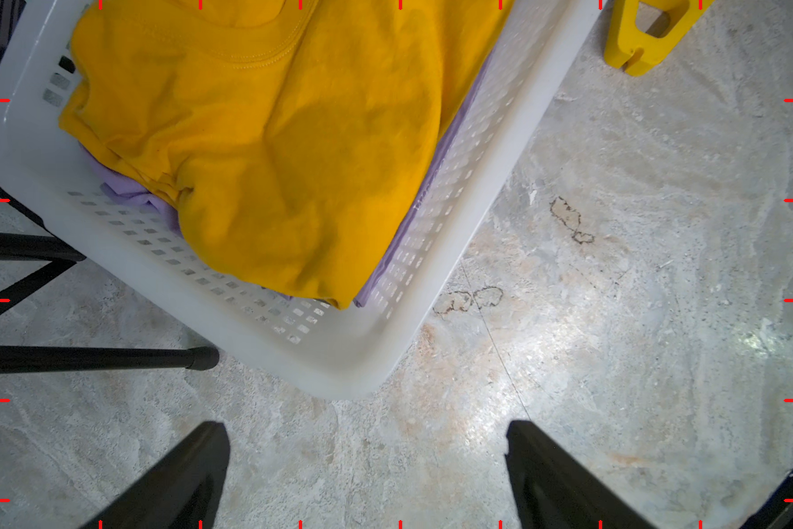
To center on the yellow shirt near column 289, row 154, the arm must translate left.
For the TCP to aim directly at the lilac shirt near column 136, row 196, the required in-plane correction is 14.7 cm left and 3.6 cm up.
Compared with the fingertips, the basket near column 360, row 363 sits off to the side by 0.4 cm left.
